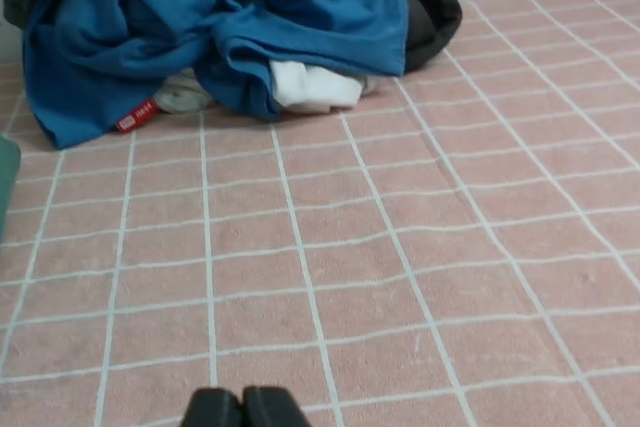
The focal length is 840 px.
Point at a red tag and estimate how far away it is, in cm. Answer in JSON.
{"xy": [148, 107], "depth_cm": 58.3}
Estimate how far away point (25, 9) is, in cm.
58.3
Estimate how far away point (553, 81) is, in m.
0.578
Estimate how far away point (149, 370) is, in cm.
37.0
